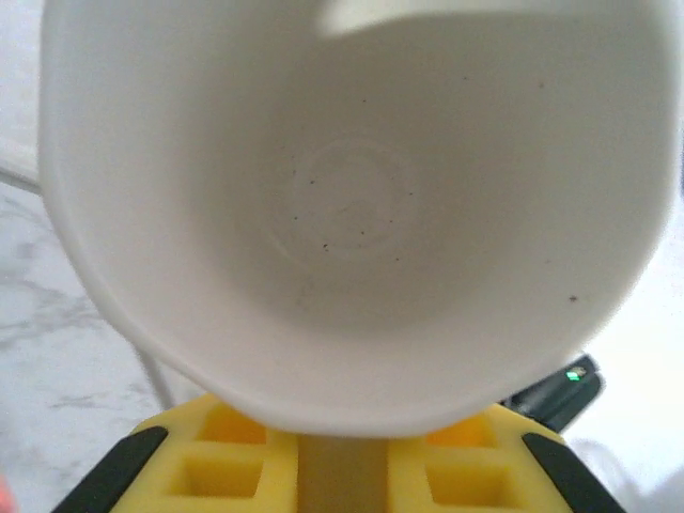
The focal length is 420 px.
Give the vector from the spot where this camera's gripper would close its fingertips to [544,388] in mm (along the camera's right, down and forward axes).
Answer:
(124, 53, 160)

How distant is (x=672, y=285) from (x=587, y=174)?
723 mm

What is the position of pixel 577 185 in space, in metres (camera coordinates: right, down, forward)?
(0.039, -0.011, 0.068)

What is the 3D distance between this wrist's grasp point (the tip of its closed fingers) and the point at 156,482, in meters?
0.05

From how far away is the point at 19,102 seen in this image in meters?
0.55

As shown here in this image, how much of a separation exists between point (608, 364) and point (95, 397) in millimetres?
702

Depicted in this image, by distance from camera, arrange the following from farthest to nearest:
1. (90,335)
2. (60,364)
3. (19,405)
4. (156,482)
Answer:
(90,335) → (60,364) → (19,405) → (156,482)

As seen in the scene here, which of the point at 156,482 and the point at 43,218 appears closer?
the point at 156,482

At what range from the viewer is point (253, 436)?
0.233 feet

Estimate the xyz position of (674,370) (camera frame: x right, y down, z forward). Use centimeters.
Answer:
(48.1, 16.7, 59.6)

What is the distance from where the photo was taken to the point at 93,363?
568mm

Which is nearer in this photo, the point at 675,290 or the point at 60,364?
the point at 60,364

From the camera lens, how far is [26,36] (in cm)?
47.7

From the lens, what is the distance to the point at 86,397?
521 millimetres

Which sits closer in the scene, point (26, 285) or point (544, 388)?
point (544, 388)

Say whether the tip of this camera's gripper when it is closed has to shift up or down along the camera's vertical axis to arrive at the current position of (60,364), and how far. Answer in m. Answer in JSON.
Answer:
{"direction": "down", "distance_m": 0.107}

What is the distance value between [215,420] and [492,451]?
42mm

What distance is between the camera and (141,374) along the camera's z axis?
2.160 ft

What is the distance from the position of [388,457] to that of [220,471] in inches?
0.91

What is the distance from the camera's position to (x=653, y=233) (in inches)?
2.10

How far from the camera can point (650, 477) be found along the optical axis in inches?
22.09

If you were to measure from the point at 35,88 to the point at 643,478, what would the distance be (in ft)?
3.15

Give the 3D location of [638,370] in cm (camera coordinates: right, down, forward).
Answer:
(42.6, 16.5, 59.2)

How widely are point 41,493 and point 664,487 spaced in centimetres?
74.6

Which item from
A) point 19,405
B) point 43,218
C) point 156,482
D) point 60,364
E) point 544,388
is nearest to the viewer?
point 156,482

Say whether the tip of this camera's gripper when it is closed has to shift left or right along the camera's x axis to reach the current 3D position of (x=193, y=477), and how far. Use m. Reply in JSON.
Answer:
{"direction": "left", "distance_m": 0.020}

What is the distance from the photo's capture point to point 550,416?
264 millimetres
